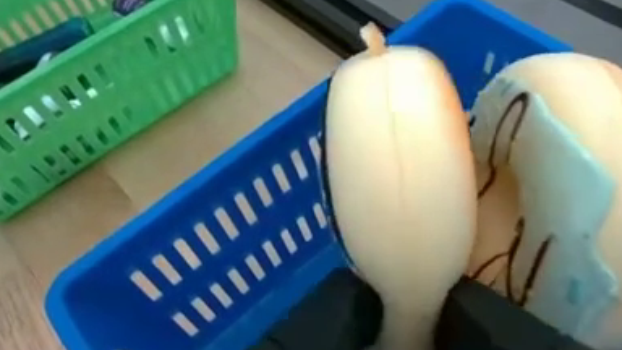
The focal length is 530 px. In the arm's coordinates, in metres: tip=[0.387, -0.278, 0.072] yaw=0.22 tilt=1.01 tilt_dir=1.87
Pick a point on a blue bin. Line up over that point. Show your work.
Blue bin: pixel (183, 285)
Spot straight below the gripper: (393, 286)
Offset right in the picture ~ -0.063 m
Offset up in the picture ~ 0.023 m
Picture right, in the arm's axes = (cos(yaw), sin(yaw)) = (cos(0.22), sin(0.22)) = (0.976, 0.218)
Picture up, in the arm's axes = (-sin(yaw), cos(yaw)) = (-0.218, 0.976)
Move = offset right * picture right + offset up * picture up = -0.063 * (0.976, 0.218) + 0.023 * (-0.218, 0.976) = (-0.067, 0.009) m
Target = tip + move = (0.387, -0.278) + (-0.067, 0.009) = (0.320, -0.269) m
Distance to move = sqrt((-0.067)**2 + 0.009**2) = 0.068 m
Lined up before moving (within 0.02 m)? 0.068 >= 0.02, so no
